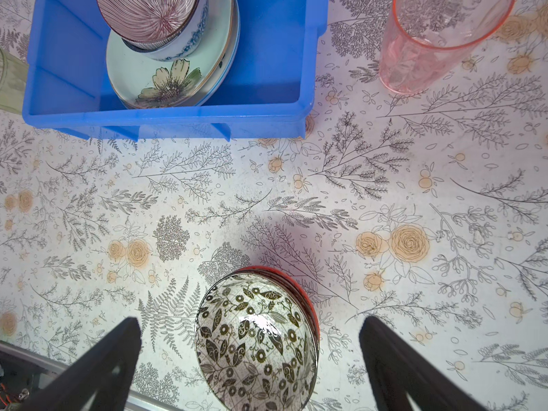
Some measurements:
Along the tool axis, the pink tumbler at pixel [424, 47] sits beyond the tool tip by 0.157 meters.
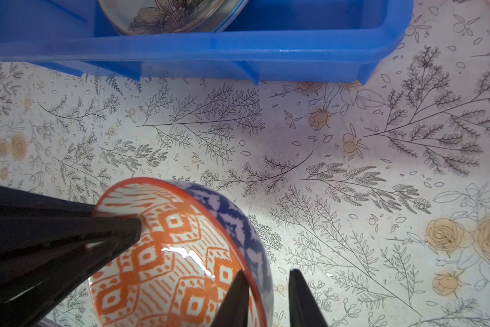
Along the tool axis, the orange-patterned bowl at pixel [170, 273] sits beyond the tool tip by 0.042 meters.
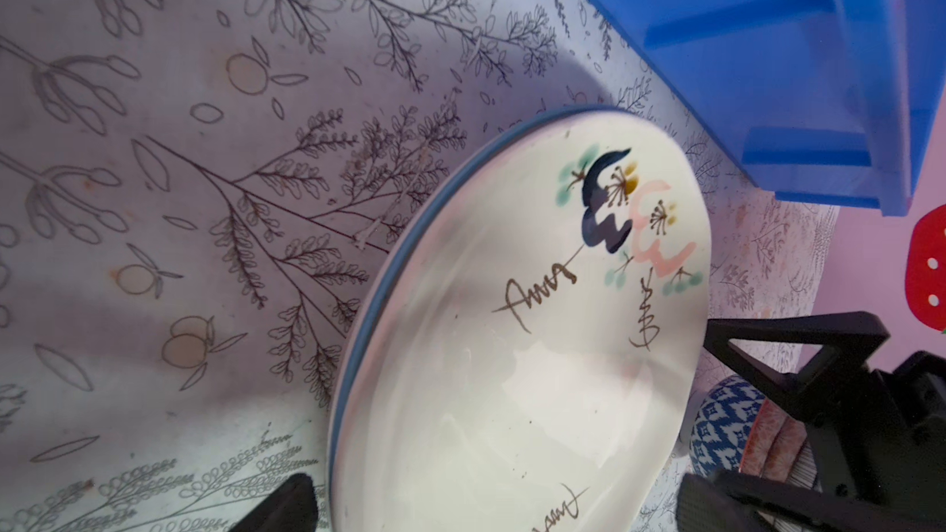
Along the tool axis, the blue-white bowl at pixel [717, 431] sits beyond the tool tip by 0.147 meters.
